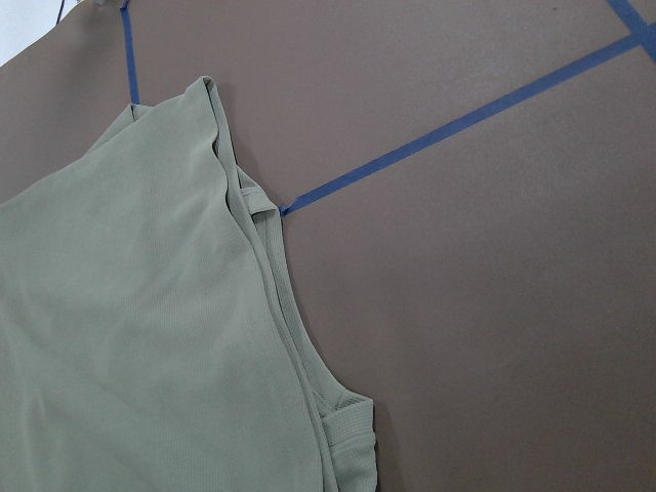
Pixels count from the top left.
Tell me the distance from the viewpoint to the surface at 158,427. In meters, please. roughly 0.350m
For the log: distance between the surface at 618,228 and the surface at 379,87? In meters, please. roughly 0.197m
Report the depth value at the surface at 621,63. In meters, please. roughly 0.303m
